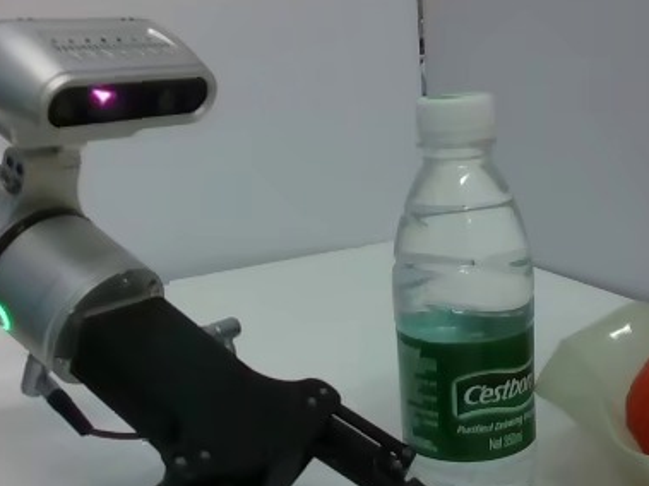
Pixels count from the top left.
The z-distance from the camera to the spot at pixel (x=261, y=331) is 729 mm.
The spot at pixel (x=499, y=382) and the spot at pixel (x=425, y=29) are 572 mm apart.
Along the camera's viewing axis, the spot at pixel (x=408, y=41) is 936 mm out.
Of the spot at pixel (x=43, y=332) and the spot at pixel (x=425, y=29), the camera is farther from the spot at pixel (x=425, y=29).
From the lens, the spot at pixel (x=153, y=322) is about 390 mm away.
